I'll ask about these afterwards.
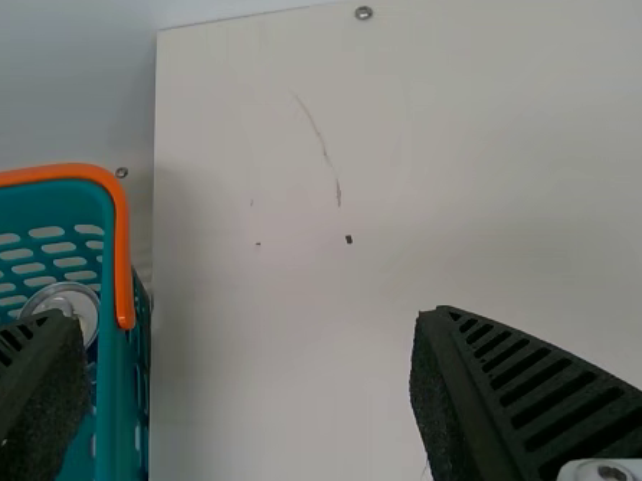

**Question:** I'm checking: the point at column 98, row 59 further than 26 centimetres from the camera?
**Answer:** Yes

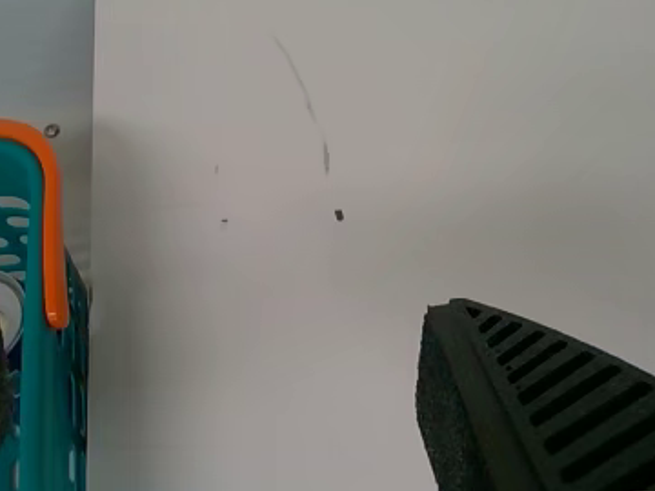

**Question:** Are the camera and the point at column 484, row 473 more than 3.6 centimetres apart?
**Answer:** Yes

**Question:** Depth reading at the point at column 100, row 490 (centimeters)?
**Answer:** 30.0 centimetres

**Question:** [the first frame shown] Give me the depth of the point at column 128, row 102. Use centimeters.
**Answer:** 52.4 centimetres

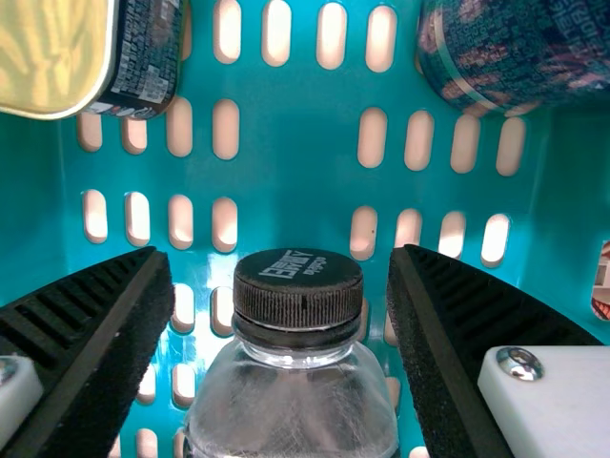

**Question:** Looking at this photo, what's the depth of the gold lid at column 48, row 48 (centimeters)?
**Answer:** 9.0 centimetres

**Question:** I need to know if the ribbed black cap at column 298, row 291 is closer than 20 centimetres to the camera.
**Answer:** Yes

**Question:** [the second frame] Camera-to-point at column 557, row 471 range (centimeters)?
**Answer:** 8.0 centimetres

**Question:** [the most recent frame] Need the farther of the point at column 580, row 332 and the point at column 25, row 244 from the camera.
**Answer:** The point at column 25, row 244

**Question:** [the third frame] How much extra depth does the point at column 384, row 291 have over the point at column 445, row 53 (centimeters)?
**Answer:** 4.3 centimetres

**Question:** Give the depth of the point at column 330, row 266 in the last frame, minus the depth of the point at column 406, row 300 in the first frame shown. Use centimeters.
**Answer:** -22.4 centimetres

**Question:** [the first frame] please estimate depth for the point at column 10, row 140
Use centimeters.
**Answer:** 54.3 centimetres

